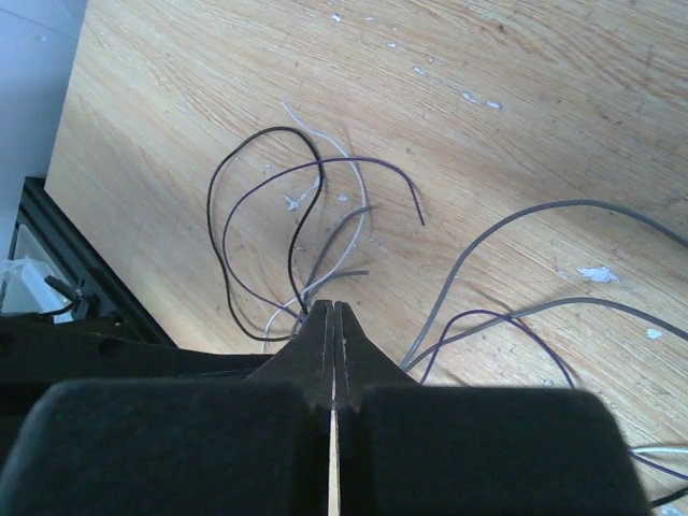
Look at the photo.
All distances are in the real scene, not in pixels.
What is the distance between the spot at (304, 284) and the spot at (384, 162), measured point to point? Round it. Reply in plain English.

Straight-line distance, the spot at (304, 284) to the spot at (384, 162): 0.11 metres.

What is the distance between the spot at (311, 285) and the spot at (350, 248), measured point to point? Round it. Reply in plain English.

Straight-line distance, the spot at (311, 285) to the spot at (350, 248): 0.04 metres.

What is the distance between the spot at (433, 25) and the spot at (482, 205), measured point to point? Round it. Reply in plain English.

Straight-line distance, the spot at (433, 25) to the spot at (482, 205): 0.11 metres.

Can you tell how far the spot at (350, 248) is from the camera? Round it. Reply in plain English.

From the viewpoint of this photo, the spot at (350, 248) is 0.29 metres away.

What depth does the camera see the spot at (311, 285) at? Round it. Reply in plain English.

In camera coordinates, the spot at (311, 285) has a depth of 0.31 metres.

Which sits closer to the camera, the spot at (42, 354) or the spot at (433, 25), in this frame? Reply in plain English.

Weighing the spot at (42, 354) against the spot at (433, 25) for camera distance, the nearer is the spot at (42, 354).

